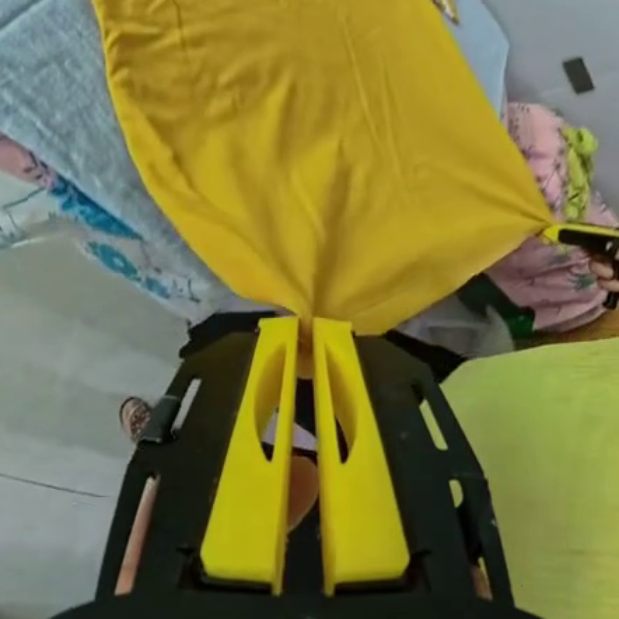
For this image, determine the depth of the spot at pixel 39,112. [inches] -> 9.8in
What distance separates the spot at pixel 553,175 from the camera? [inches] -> 58.9in
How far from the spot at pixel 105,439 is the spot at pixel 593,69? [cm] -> 259.4cm
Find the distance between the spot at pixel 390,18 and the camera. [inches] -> 23.5in
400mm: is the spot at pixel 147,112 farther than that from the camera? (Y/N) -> N
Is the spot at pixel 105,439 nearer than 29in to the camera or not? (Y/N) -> N
